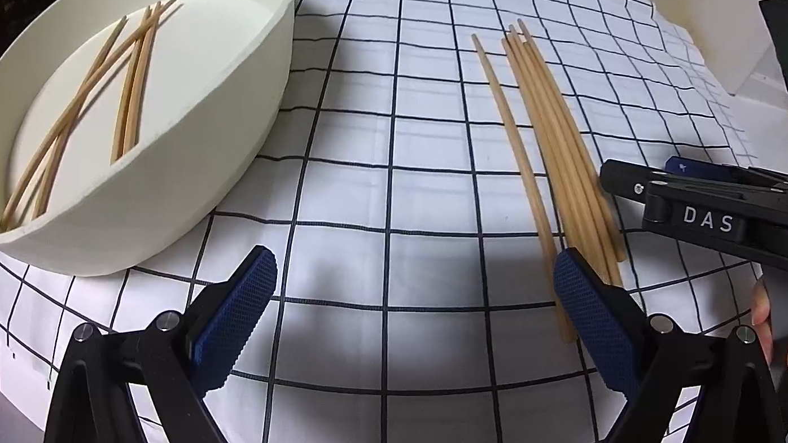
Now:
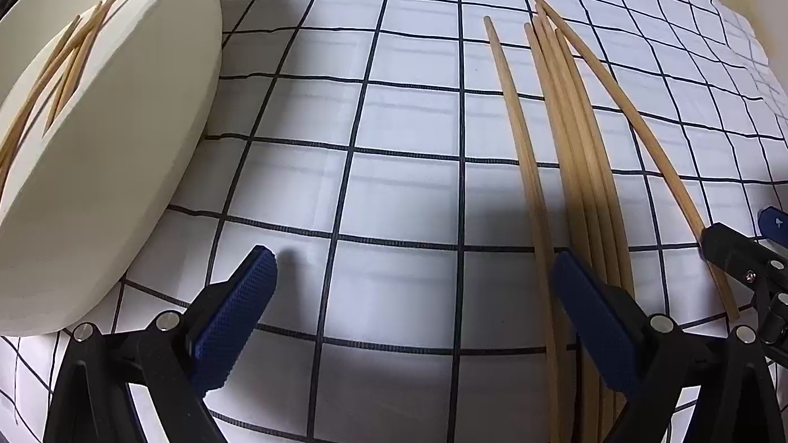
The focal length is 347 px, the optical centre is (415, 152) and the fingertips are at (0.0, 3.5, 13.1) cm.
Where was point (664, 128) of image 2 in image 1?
[604, 107]
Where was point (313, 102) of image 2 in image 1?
[360, 88]
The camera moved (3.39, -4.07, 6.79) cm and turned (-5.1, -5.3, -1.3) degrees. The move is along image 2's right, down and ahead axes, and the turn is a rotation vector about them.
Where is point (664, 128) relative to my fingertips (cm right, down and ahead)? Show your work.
Match in image 1: (604, 107)
Lens distortion: too large to triangulate
Depth ≈ 16.3 cm
Right of the camera ≈ 14.4 cm
Down from the camera ≈ -1.4 cm
Offset = (right, down, depth) − fingertips = (14.4, -1.4, 16.3) − (0.0, 3.5, 13.1) = (14.4, -4.9, 3.2) cm
If I closed now, would that point be between the fingertips? no
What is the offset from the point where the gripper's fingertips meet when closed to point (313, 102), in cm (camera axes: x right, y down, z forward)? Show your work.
Match in image 1: (360, 88)
Lens distortion: small
Corrected for the turn = (360, 88) rotated by (5.1, 5.3, 1.3) degrees = (394, 55)
Shift in x = 394 − 313 = 81 px
Pixels from centre = 394 − 415 = -21 px
Depth = (focal length × move right − pixels from centre × move ahead) / shift = (347 × 3.39 − (-21) × 6.79) / 81 = (1176.33 − (-142.59)) / 81 = 1318.92 / 81 = 16.3 cm
Right of the camera ≈ -5.0 cm
Down from the camera ≈ -2.5 cm
Offset = (right, down, depth) − fingertips = (-5.0, -2.5, 16.3) − (0.0, 3.5, 13.1) = (-5.0, -6.0, 3.2) cm
If I closed now, would that point be between the fingertips? no
